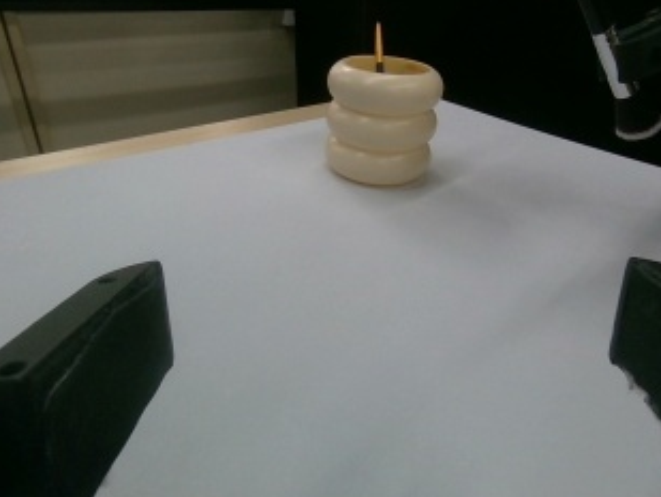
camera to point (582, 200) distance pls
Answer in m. About 0.427 metres from the camera.
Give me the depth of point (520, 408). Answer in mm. That's 223 millimetres.
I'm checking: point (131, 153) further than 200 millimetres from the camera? Yes
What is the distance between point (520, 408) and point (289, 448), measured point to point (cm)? About 11.3 centimetres.
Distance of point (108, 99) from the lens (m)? The camera is 1.459 metres from point (108, 99).
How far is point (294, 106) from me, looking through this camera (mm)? It's about 1969 millimetres away.
